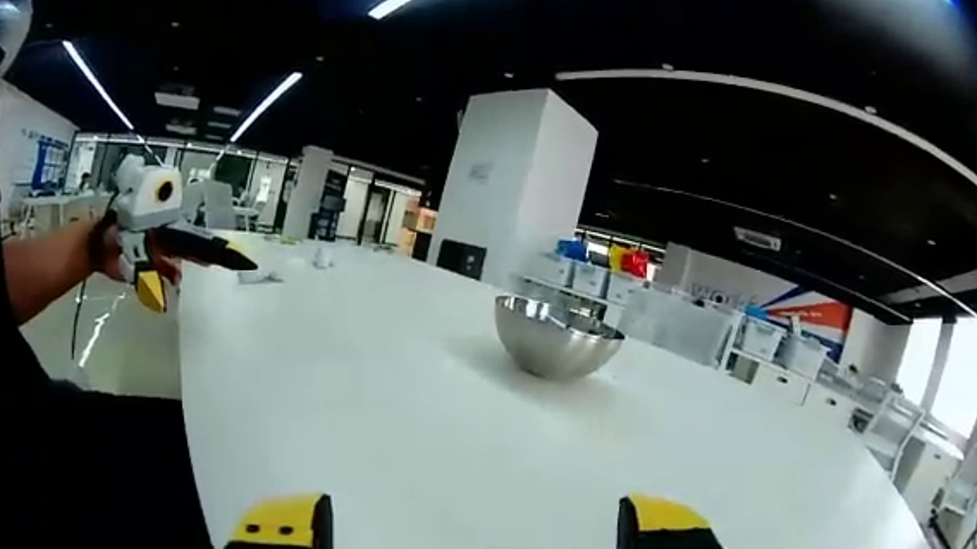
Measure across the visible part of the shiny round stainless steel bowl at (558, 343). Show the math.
Physical size: about 16.4 cm
Edge pixels: (497, 327), (610, 358)
Size in pixels = sqrt((610 - 497)^2 + (358 - 327)^2) = 117 px
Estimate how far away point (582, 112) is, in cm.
343.4
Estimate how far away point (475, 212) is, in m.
3.391
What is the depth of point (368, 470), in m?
0.234
